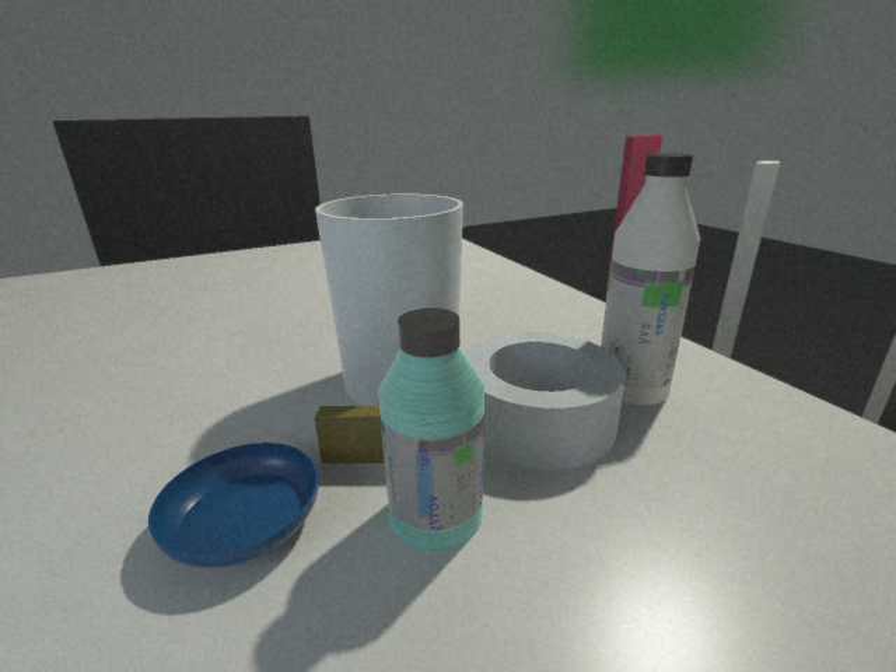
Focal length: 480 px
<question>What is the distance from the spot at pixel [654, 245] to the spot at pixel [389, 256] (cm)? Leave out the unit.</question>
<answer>18</answer>
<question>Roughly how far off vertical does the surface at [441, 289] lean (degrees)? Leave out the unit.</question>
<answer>2</answer>
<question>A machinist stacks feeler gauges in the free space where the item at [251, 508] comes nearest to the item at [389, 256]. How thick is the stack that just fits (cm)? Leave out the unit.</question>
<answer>8</answer>
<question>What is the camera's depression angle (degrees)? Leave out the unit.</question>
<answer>25</answer>
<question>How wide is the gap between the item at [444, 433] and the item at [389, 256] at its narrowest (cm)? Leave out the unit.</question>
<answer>8</answer>
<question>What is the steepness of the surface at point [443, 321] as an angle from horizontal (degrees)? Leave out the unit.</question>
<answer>1</answer>
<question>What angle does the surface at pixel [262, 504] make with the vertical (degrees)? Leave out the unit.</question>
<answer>90</answer>
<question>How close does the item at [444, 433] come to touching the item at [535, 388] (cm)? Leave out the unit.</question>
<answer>4</answer>
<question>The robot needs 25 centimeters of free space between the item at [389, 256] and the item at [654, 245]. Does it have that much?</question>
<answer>No</answer>
